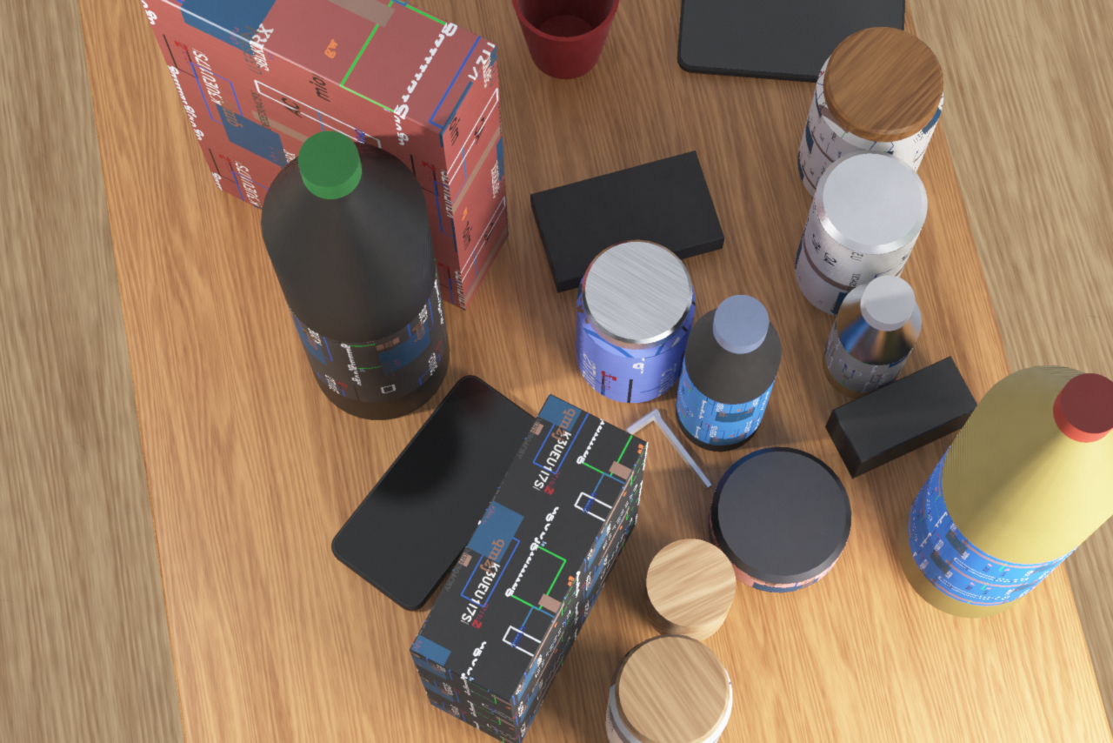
### How far does the camera sit from the jar seen at (872,102)?
Options: 1.23 m | 2.55 m
1.23 m

### What's the range from the camera to point (838,660)?
Options: 10.25 m | 5.10 m | 1.26 m | 2.53 m
1.26 m

### Depth estimate for the can seen at (780,518), please.
Options: 2.38 m | 0.34 m | 1.25 m | 0.66 m
1.25 m

### Let me know the depth of point (459,582).
Options: 0.56 m | 2.09 m | 4.03 m | 1.08 m
1.08 m

